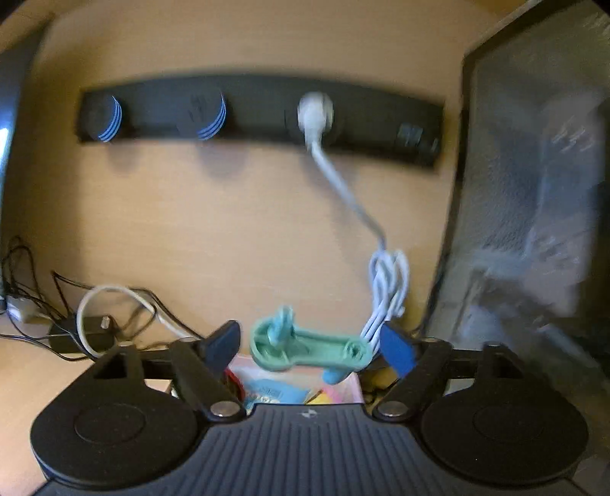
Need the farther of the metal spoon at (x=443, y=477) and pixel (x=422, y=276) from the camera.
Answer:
I can't find the metal spoon in this picture.
